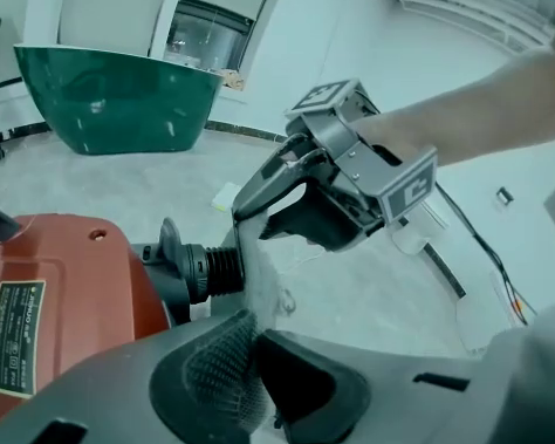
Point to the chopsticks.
No chopsticks in view, so I can't say.
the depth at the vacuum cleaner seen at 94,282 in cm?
5.9 cm
